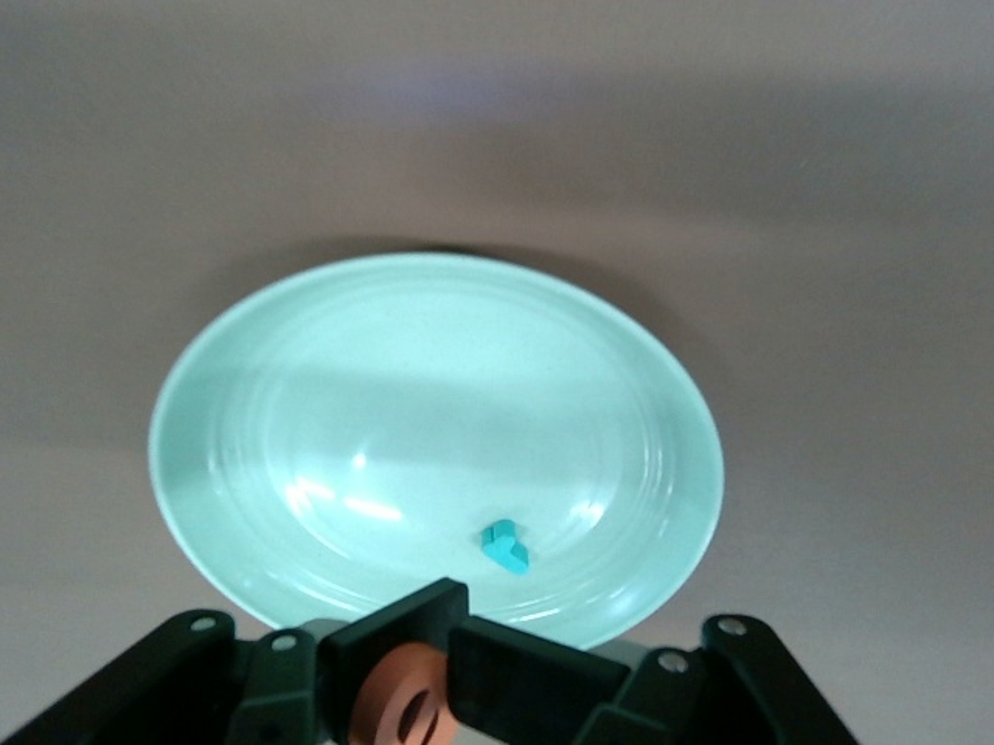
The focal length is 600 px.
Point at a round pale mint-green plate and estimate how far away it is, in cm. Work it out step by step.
Position in the image: (381, 407)
Endpoints: (151, 426), (721, 464)
Apparent size = √((721 - 151)² + (464 - 426)²) = 571 px
Actual size ≈ 18.6 cm
Distance from the camera = focal length × actual size / apparent size = 600 × 18.6 / 571 = 19.5 cm
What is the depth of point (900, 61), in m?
0.155
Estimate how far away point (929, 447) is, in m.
0.226
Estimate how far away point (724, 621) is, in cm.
11.0
